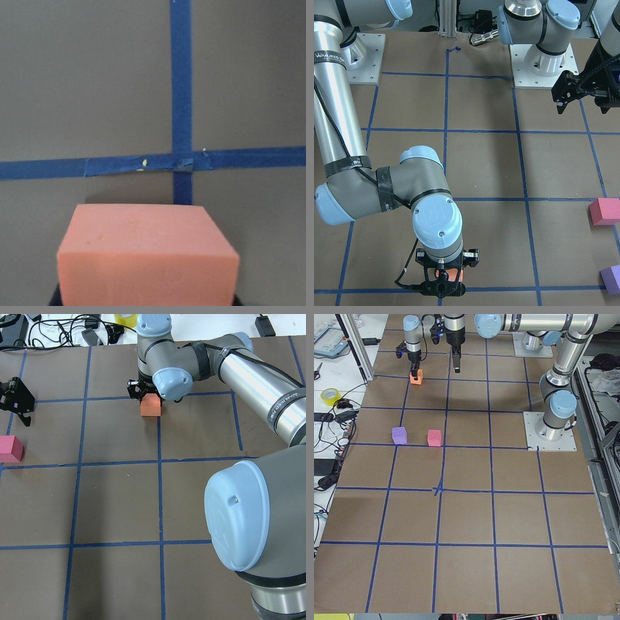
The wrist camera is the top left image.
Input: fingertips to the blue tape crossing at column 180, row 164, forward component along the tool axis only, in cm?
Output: 1.5 cm
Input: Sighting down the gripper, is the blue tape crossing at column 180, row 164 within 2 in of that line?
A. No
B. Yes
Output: A
